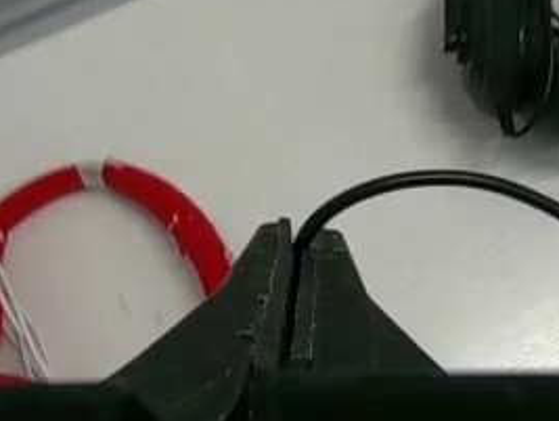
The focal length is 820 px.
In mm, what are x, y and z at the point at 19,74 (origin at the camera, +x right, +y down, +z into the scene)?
(-158, -84, 508)

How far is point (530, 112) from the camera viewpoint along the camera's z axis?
0.42 m

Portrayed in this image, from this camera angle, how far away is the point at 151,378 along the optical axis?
0.08m

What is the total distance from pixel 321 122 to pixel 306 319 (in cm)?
39.0

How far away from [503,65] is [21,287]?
286 millimetres

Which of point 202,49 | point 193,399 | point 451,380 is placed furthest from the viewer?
point 202,49

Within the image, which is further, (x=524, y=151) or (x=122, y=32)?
(x=122, y=32)

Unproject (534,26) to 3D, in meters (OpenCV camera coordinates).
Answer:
(0.133, -0.096, 0.412)

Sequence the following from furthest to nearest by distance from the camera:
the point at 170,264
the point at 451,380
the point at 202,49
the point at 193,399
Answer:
the point at 202,49 > the point at 170,264 > the point at 193,399 > the point at 451,380

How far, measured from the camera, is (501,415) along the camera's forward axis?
0.111 ft

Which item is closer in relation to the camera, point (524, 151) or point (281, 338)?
point (281, 338)

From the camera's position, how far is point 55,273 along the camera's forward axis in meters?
0.47

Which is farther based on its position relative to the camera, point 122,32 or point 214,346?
point 122,32

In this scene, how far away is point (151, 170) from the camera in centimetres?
48.2

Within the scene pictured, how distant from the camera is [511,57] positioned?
0.41 m

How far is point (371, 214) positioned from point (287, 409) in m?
0.43

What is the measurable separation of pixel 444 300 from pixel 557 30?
15.7cm

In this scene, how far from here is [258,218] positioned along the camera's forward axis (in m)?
0.47

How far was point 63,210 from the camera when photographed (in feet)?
1.56

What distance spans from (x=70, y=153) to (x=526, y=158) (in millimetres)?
266

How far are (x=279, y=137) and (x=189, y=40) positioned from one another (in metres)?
0.09

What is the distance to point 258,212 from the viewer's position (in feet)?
1.54

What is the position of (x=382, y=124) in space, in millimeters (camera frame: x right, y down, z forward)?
(61, -51, 480)
